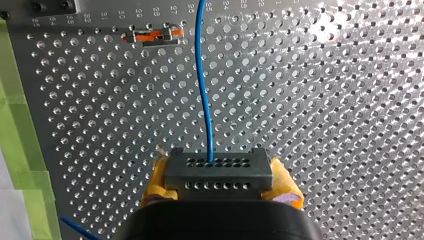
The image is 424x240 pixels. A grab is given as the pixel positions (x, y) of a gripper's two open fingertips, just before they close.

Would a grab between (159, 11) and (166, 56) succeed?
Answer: Yes

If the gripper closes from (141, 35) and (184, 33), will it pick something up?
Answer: No

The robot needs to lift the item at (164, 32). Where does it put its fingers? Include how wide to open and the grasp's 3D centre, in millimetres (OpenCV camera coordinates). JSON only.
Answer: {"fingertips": [[156, 13], [161, 54]], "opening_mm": 29, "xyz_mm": [-41, -70, 226]}

